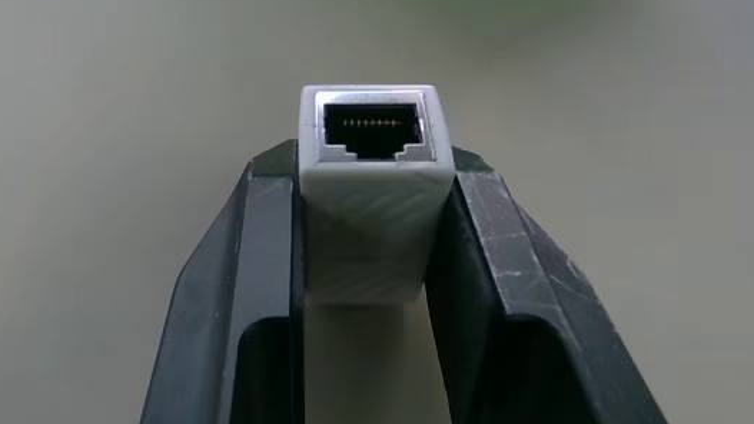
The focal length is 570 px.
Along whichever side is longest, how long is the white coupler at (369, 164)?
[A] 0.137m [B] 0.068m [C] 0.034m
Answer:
C
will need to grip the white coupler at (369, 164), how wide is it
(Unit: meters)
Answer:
0.019m.
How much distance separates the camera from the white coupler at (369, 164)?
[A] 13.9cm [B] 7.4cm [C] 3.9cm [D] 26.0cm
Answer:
B
